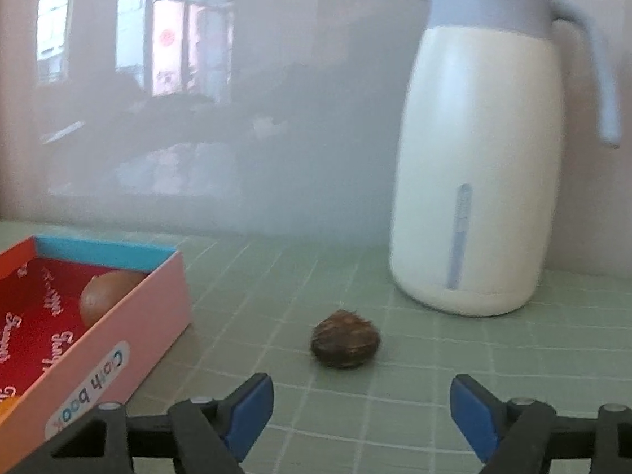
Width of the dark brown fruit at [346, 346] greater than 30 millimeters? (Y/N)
Y
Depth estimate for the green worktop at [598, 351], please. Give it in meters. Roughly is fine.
0.28 meters or so.
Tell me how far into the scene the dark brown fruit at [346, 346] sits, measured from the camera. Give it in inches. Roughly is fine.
Its depth is about 10 inches.
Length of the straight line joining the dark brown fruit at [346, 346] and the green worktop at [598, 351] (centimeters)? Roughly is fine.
About 19 centimeters, straight-line.
